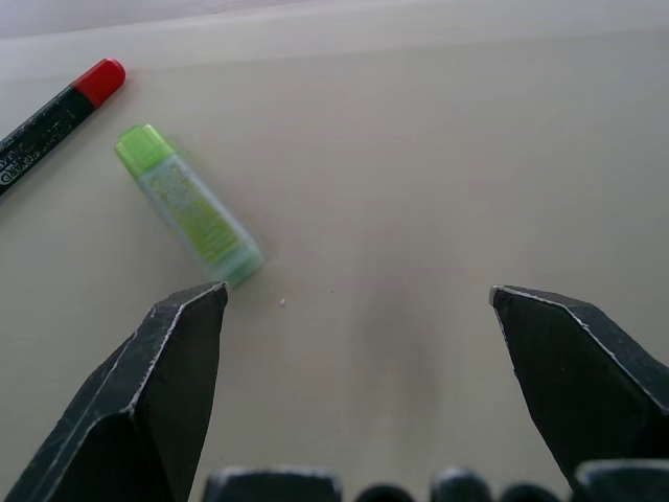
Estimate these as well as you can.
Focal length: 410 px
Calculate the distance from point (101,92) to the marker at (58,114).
3.0 centimeters
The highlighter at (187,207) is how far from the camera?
18.5 centimeters
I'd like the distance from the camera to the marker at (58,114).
24.8 centimeters
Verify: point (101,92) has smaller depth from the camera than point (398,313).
no
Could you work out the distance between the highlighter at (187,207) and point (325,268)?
7.0 centimeters
